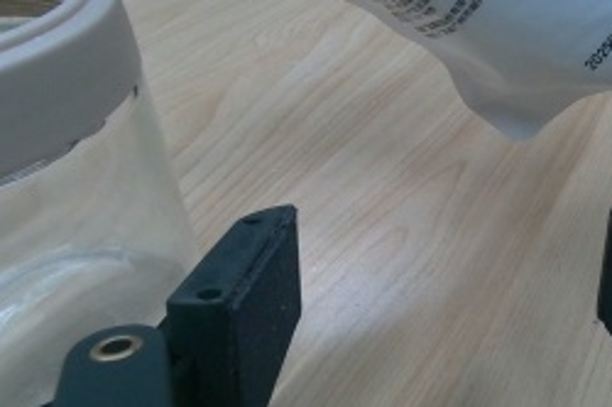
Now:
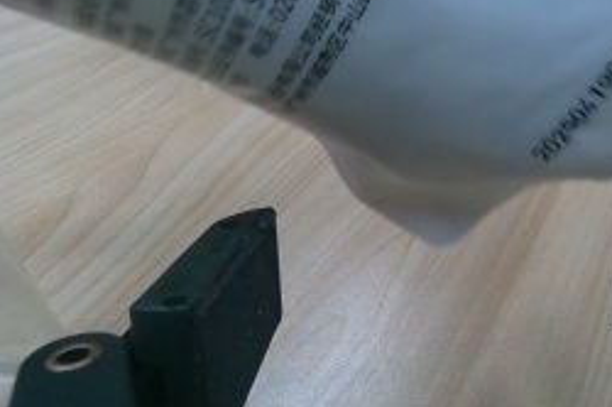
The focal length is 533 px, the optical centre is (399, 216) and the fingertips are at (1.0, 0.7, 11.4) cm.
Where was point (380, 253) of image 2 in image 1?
[433, 181]
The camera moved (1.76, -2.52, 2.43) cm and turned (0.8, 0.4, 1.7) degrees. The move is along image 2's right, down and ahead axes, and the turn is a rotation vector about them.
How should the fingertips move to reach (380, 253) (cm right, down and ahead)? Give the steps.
In image 1: (433, 181)
Lens distortion: small
Corrected for the turn = (433, 181) rotated by (-0.8, -0.4, -1.7) degrees = (428, 188)
Disparity in y = 188 - 253 = -65 px
Pixels from centre = 188 - 216 = -28 px
Depth = (focal length * move down - pixels from centre * move ahead) / disparity = (533 * (-2.52) - (-28) * 2.43) / (-65) = (-1343.16 - (-68.04)) / (-65) = -1275.12 / (-65) = 19.6 cm
Right of the camera = (x - centre x) * depth / focal length = (380 - 399) * 19.6 / 533 = -0.7 cm
Down from the camera = (y - centre y) * depth / focal length = (253 - 216) * 19.6 / 533 = 1.4 cm
Offset = (right, down, depth) - fingertips = (-0.7, 1.4, 19.6) - (1.0, 0.7, 11.4) = (-1.7, 0.7, 8.2) cm
If I closed now, would that point be between the fingertips? no
